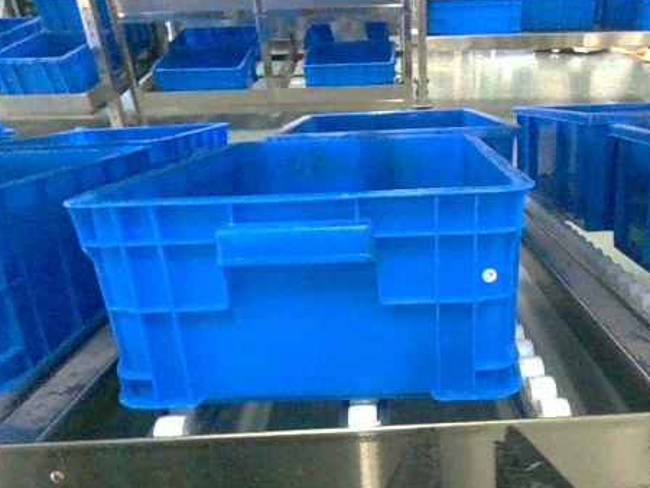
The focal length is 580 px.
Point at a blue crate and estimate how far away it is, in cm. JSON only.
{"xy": [280, 267], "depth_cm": 40.0}
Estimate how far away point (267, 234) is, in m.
0.38
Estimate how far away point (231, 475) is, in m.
0.40
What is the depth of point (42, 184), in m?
0.52
